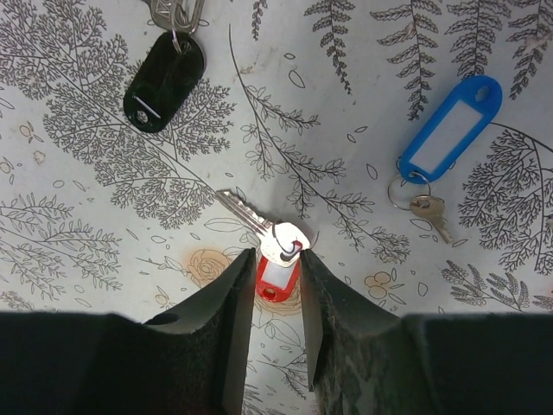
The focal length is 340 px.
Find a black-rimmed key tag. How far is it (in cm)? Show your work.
Location: (169, 73)
Edge pixels: (140, 68), (187, 96)
Size in pixels = √((187 - 140)² + (96 - 68)²) = 55 px
Physical size ≈ 2.3 cm
Depth = focal length · physical size / size in pixels = 340 · 2.3 / 55 = 14.2 cm
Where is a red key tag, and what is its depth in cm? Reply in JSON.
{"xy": [277, 280], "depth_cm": 18.4}
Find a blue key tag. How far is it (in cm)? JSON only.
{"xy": [471, 105], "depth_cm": 12.9}
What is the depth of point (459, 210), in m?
0.15
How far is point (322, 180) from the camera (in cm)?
15.7
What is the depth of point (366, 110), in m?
0.14
